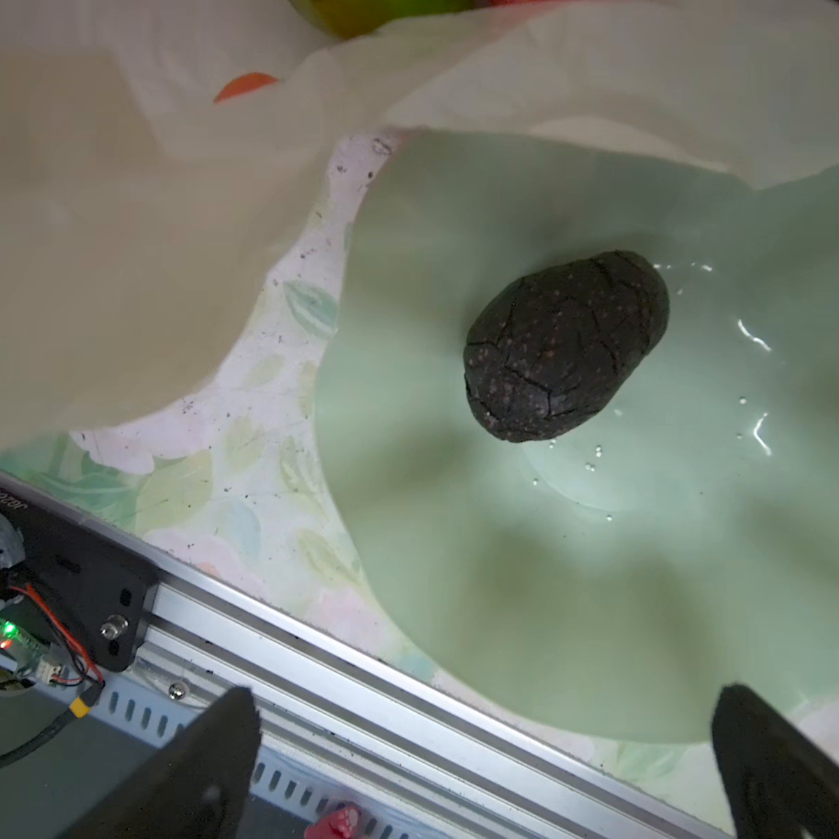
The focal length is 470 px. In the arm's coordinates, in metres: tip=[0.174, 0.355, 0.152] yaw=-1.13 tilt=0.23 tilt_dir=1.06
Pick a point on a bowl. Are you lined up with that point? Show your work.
Bowl: pixel (699, 581)
Where the gripper would land: (518, 476)
Gap right in the image: about 0.080 m
Gap up in the image: about -0.036 m
Image right, in the arm's axes = (cos(yaw), sin(yaw)) = (cos(-1.13), sin(-1.13)) = (0.427, -0.904)
Image up, in the arm's axes = (-sin(yaw), cos(yaw)) = (0.904, 0.427)
Move = gap right * image right + gap up * image up = 0.080 * (0.427, -0.904) + (-0.036) * (0.904, 0.427) = (0.002, -0.088) m
Target = tip + move = (0.174, 0.355) + (0.002, -0.088) = (0.176, 0.267) m
Length of the move = sqrt(0.002^2 + (-0.088)^2) = 0.088 m
Lined up (within 0.02 m)? 0.088 >= 0.02, so no
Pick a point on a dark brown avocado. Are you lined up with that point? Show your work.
Dark brown avocado: pixel (566, 345)
Where the gripper would land: (518, 476)
Gap right in the image: about 0.017 m
Gap up in the image: about 0.062 m
Image right, in the arm's axes = (cos(yaw), sin(yaw)) = (cos(-1.13), sin(-1.13)) = (0.427, -0.904)
Image up, in the arm's axes = (-sin(yaw), cos(yaw)) = (0.904, 0.427)
Move = gap right * image right + gap up * image up = 0.017 * (0.427, -0.904) + 0.062 * (0.904, 0.427) = (0.063, 0.011) m
Target = tip + move = (0.174, 0.355) + (0.063, 0.011) = (0.237, 0.366) m
Length of the move = sqrt(0.063^2 + 0.011^2) = 0.064 m
Lined up (within 0.02 m)? 0.064 >= 0.02, so no
